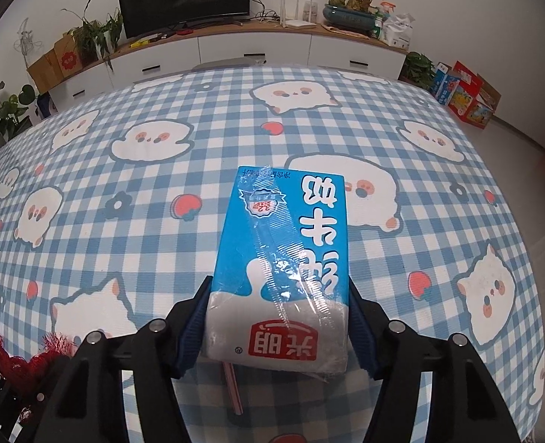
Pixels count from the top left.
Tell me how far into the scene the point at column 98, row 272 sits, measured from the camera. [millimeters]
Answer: approx. 140 mm
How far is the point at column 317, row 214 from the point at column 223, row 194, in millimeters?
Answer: approx. 87 mm
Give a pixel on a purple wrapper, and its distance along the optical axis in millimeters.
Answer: The camera can't see the purple wrapper from here.
